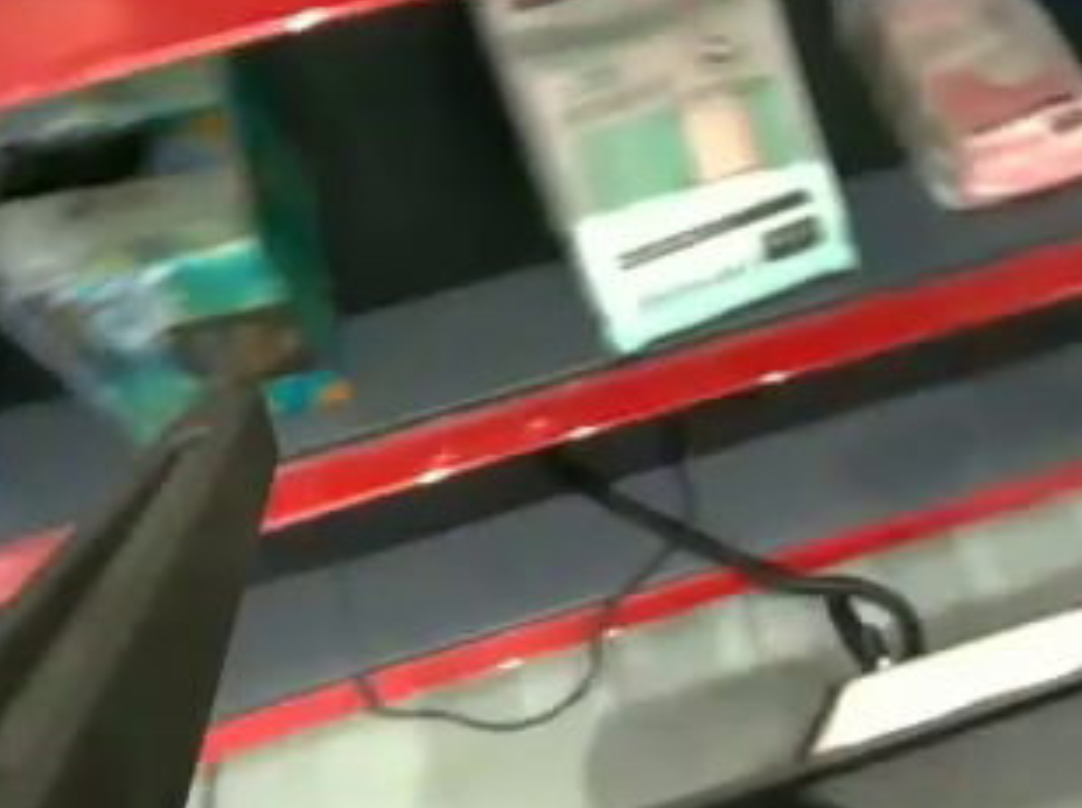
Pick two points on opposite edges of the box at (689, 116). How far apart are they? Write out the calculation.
Actual size: about 17.8 cm
Endpoints: (537, 174), (799, 76)
Size in pixels = sqrt((799 - 537)^2 + (174 - 76)^2) = 280 px
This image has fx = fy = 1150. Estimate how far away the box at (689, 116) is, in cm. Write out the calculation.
Depth = focal length * actual size / size in pixels = 1150 * 17.8 / 280 = 73.1 cm
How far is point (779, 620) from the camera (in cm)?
119.5
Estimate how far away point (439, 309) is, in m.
0.770
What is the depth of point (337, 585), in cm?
109.1
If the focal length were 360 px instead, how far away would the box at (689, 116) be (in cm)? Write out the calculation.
Depth = focal length * actual size / size in pixels = 360 * 17.8 / 280 = 22.9 cm
